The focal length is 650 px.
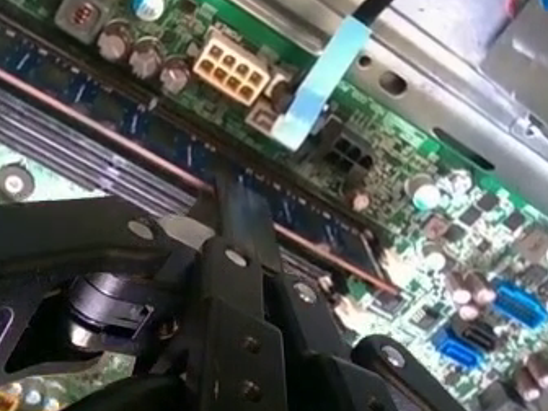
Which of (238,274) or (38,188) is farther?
(38,188)

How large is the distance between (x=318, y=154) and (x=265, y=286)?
76 mm

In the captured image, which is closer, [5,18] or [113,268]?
[113,268]

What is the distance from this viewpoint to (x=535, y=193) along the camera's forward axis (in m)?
0.22

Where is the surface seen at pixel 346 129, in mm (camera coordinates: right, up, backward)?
(21, 22, -192)

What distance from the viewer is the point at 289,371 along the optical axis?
0.10m

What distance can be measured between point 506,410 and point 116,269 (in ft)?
0.62

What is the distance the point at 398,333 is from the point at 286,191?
77mm

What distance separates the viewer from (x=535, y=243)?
21.5cm

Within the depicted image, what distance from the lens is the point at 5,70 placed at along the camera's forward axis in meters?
0.14

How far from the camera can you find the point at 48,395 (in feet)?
0.74

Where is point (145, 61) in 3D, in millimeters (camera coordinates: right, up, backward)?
(-33, 37, -165)

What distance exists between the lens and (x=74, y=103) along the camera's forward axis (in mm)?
148

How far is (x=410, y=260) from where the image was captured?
216 millimetres

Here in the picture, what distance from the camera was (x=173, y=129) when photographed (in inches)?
6.68

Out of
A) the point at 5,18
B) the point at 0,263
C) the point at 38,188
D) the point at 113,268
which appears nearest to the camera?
the point at 0,263

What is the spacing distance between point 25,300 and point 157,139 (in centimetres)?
7.7

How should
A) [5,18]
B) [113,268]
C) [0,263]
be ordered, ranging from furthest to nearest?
[5,18] → [113,268] → [0,263]

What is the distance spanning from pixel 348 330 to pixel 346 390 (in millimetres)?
114

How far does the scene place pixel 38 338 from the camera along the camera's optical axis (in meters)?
0.10

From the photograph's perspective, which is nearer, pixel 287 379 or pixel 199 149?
pixel 287 379

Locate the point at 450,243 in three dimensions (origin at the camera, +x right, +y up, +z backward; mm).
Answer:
(57, -13, -215)

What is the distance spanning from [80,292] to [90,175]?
3.58 inches
